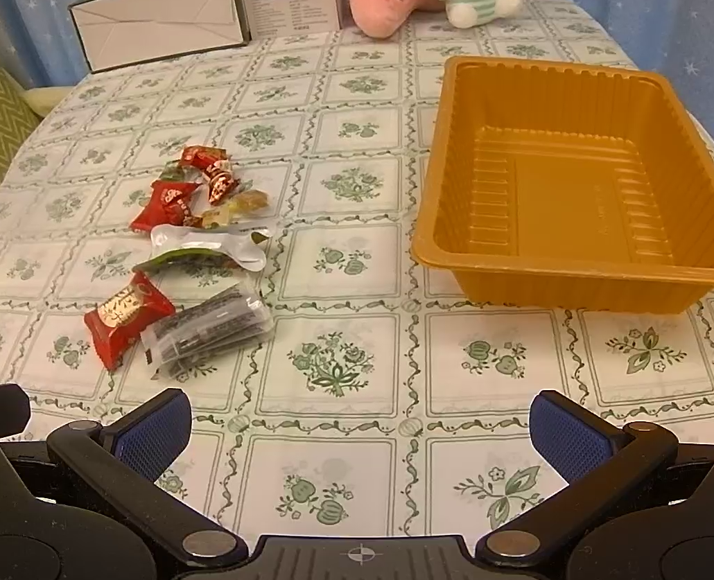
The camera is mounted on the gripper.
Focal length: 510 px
Let me know the depth of pixel <578, 41>.
[a] 44.6 inches [b] 23.3 inches
Answer: [b] 23.3 inches
Let me know the depth of pixel <368, 491>.
[a] 18.0 inches [b] 10.5 inches
Answer: [b] 10.5 inches
Let me know the depth of pixel <159, 248>.
[a] 15.5 inches [b] 30.9 inches
Answer: [a] 15.5 inches
Let me know the depth of pixel <224, 205>.
[a] 34.2 inches [b] 16.8 inches
Answer: [b] 16.8 inches
Let me know the depth of pixel <55, 569>.
[a] 6.5 inches [b] 1.9 inches [c] 4.3 inches [d] 2.8 inches
Answer: [b] 1.9 inches
Let me know the depth of pixel <460, 407>.
[a] 17.1 inches [b] 37.6 inches [c] 25.3 inches [d] 11.5 inches
Answer: [d] 11.5 inches
So how far is pixel <55, 569> from pixel <159, 248>?
[a] 23.3 inches [b] 14.7 inches
Answer: [b] 14.7 inches
Please estimate how far pixel <368, 491> lies from pixel <460, 407>.
[a] 28.1 inches [b] 6.1 inches [c] 13.1 inches [d] 2.9 inches
Answer: [d] 2.9 inches
